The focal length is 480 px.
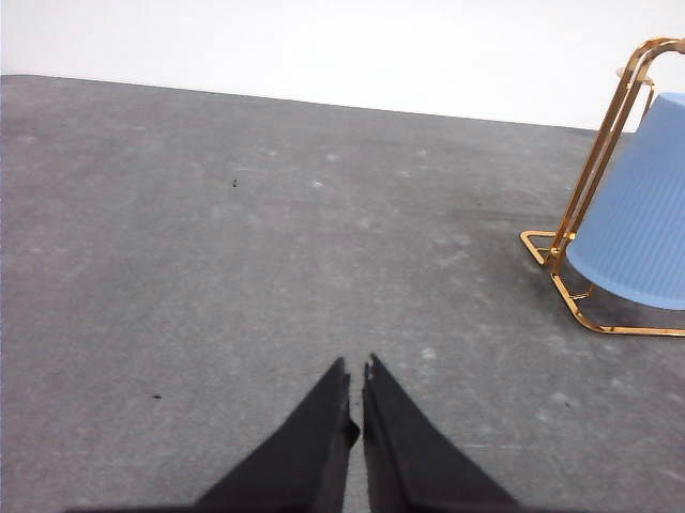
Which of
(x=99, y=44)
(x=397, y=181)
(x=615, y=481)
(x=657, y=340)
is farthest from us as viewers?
(x=99, y=44)

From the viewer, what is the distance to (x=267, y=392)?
0.256 meters

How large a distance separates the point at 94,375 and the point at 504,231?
33.6 cm

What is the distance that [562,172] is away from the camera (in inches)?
22.65

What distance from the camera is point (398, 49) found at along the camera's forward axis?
658mm

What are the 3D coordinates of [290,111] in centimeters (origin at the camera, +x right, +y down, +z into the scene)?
(-8.7, -19.2, 64.7)

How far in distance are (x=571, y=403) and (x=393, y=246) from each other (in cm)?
17.5

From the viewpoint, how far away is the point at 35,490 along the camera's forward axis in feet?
0.656

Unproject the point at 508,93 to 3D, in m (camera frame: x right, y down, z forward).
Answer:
(0.218, -0.232, 0.697)

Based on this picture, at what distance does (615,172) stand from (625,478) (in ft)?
0.571

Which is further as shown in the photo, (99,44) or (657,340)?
(99,44)

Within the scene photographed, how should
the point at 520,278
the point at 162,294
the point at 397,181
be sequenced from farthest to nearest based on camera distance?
the point at 397,181 → the point at 520,278 → the point at 162,294

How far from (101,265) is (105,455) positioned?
0.498 ft

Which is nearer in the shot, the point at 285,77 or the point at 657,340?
the point at 657,340

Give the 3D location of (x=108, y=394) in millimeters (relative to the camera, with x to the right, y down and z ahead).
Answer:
(-123, 70, 244)

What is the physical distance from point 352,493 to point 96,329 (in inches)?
6.76

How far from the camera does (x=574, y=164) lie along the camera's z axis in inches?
23.85

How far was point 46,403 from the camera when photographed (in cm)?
23.5

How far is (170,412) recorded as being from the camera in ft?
0.788

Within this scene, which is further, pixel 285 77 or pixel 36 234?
pixel 285 77

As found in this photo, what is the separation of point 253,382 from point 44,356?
0.364 feet

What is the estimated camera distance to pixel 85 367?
0.257m

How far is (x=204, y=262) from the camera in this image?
34.5 centimetres
